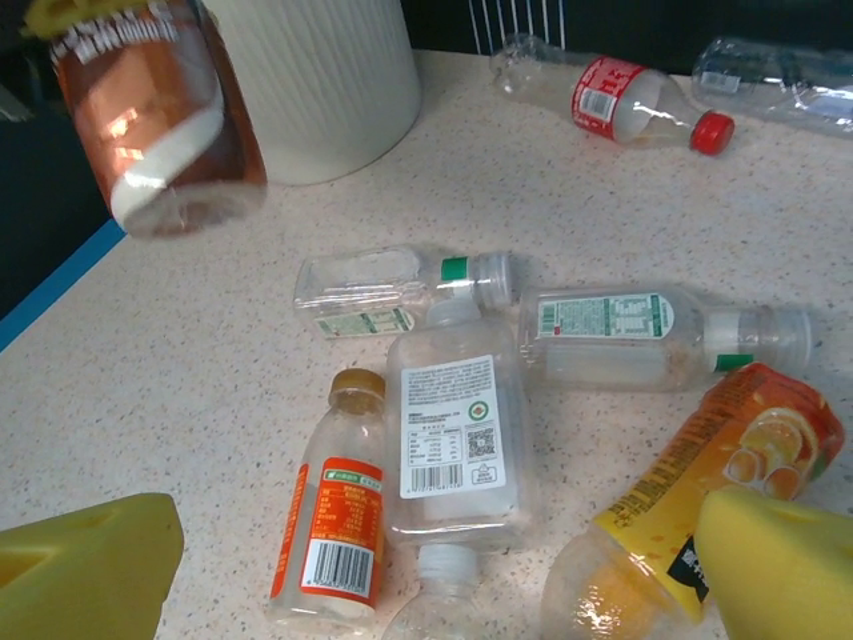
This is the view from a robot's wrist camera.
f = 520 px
Looking from the camera, where would a wedge on the orange-label bottle at column 335, row 527 stop it from drifting sideways into the green-label bottle at column 640, row 332, left or right?

Right.

When the green-label bottle at column 640, row 332 is dragged toward the photo's centre, which side of it leads, right or left?

Left.

Would a line sliding down from the top of the photo reach the green-label bottle at column 640, row 332 before the white-label bottle at column 447, row 442?

Yes.

If the gripper's shell got scuffed by the orange-label bottle at column 335, row 527, which side, left or right in the camera's view, would the scuff least likely be on?

Right.

